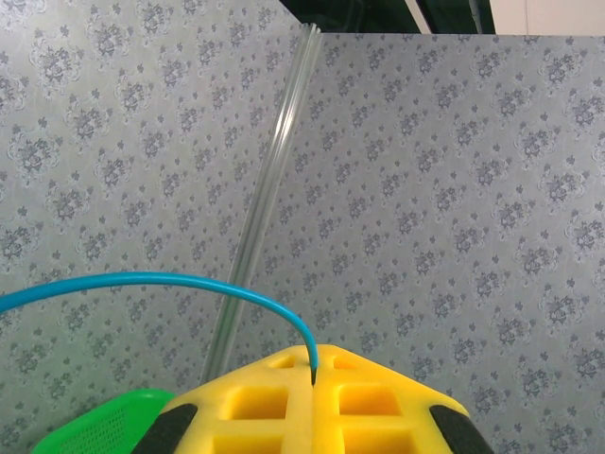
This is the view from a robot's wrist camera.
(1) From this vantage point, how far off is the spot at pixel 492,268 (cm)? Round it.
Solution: The camera is separated from the spot at pixel 492,268 by 66 centimetres.
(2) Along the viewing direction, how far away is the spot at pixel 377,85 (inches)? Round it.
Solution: The spot at pixel 377,85 lies at roughly 32 inches from the camera.
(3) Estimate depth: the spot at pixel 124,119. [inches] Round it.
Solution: From the viewpoint of this photo, the spot at pixel 124,119 is 24 inches away.
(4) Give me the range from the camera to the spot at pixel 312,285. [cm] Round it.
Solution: The spot at pixel 312,285 is at a depth of 85 centimetres.
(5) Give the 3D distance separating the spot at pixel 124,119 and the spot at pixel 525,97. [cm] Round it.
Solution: The actual distance between the spot at pixel 124,119 and the spot at pixel 525,97 is close to 69 centimetres.
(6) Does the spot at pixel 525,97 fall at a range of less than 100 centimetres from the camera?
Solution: yep
